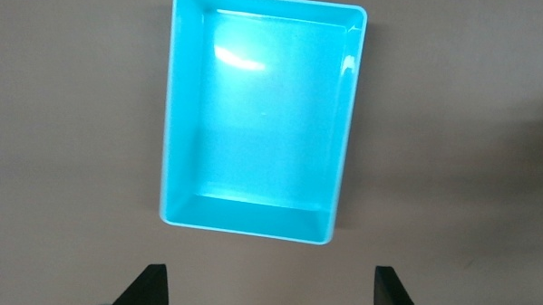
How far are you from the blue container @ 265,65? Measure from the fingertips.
43.2 centimeters
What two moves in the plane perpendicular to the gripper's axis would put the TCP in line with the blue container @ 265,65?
3.4 centimeters to the left; 16.4 centimeters up
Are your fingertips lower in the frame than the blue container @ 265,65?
yes
